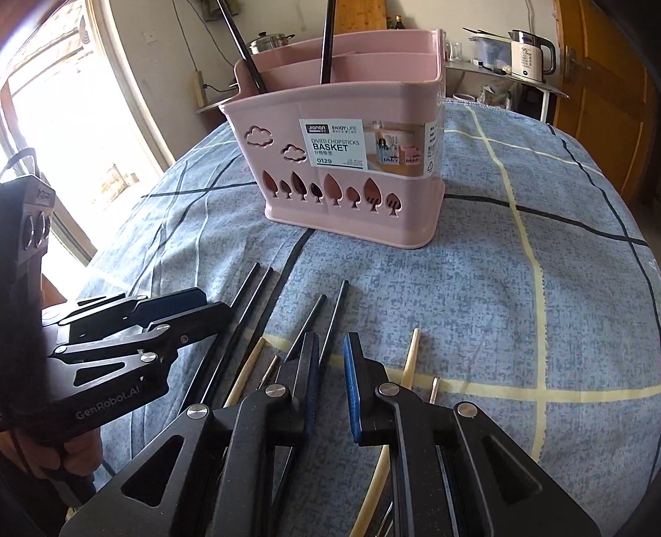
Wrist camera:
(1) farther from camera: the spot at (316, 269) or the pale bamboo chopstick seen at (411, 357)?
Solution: spot at (316, 269)
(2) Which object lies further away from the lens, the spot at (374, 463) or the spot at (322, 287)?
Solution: spot at (322, 287)
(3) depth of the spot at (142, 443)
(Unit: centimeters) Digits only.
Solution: 10.9
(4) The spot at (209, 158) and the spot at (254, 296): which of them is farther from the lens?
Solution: spot at (209, 158)
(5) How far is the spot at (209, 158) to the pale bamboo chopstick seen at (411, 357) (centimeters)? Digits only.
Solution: 41.6
